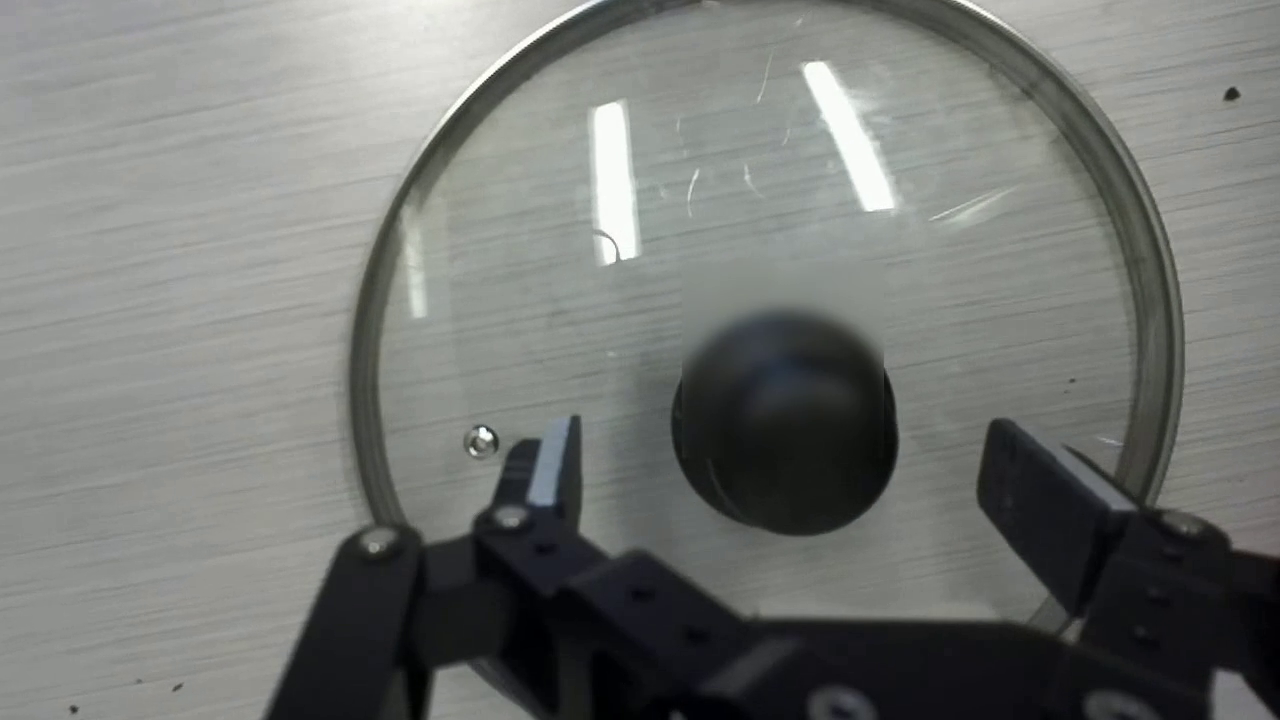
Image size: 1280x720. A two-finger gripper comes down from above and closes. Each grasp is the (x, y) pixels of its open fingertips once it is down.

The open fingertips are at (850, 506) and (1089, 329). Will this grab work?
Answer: No

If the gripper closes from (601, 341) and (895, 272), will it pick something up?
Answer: No

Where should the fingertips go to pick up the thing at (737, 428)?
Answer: [[656, 502], [886, 317]]

